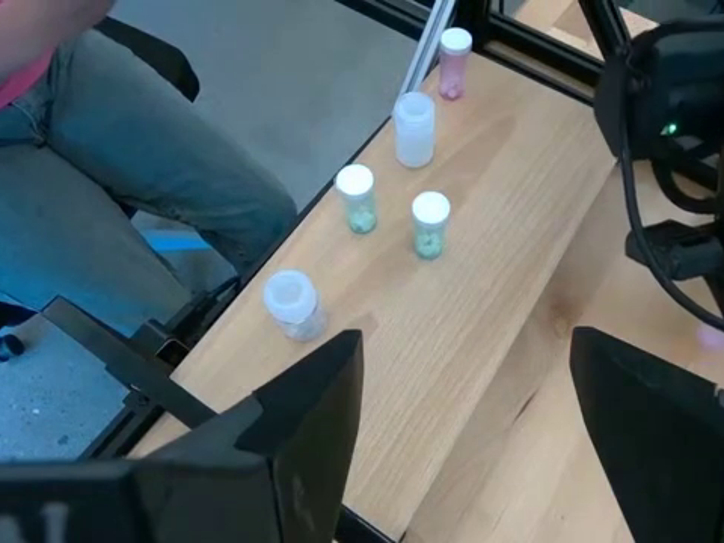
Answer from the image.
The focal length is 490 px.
Query: If objects in the photo were listed from top to bottom, which of the small medicine bottle near (355, 178) or the pinkish bottle near (454, 39) would come earlier?
Result: the pinkish bottle
Query: Mirror the photo across its vertical centre line. From the pinkish bottle near (454, 39), which way is the white cap near (290, 296) now, left or right?
Result: right
Query: If the pinkish bottle near (454, 39) were slid straight toward the white cap near (290, 296), would it move left or right across the image?
Result: left
